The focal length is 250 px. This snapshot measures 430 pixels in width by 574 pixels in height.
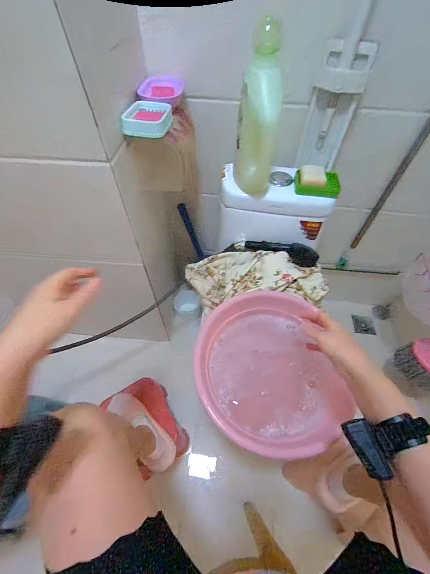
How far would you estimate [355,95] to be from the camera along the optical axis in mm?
613

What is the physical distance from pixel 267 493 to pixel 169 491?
38.4 centimetres

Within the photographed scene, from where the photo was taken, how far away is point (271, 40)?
476mm

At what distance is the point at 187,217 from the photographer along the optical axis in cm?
100.1

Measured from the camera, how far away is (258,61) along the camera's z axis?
1.600 feet

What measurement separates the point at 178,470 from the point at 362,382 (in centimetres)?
87.6

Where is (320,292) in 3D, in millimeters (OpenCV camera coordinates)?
(295, 14, 696)

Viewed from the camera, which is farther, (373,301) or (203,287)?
(373,301)

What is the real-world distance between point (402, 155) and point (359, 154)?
144 mm

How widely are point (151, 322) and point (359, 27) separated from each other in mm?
1120

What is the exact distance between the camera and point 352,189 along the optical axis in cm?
94.5

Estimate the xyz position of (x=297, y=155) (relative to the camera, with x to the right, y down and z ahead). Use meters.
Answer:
(0.264, -0.420, 0.792)

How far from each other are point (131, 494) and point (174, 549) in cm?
11.4

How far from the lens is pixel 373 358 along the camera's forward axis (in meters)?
1.280

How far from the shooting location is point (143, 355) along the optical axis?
112.3 cm

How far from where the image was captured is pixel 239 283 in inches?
28.45

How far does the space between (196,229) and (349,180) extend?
2.014ft

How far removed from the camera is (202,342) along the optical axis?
59.5 cm

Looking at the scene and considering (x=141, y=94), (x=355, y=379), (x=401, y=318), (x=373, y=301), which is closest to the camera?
(x=355, y=379)

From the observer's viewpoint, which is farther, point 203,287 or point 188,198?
point 188,198

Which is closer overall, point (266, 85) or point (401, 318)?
point (266, 85)

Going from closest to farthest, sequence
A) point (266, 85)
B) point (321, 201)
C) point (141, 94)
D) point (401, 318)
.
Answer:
point (266, 85) < point (141, 94) < point (321, 201) < point (401, 318)

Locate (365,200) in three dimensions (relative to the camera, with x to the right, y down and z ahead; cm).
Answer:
(55.7, -32.3, 92.2)
